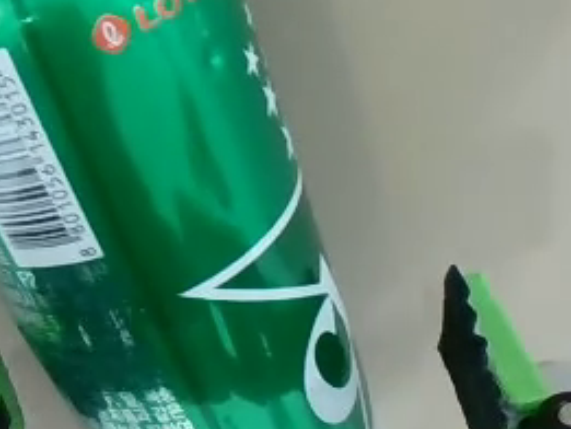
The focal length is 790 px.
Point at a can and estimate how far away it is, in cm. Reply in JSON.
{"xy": [73, 66], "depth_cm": 9.7}
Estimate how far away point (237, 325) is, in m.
0.115
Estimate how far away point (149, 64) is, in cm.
10.0
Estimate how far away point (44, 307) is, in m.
0.115
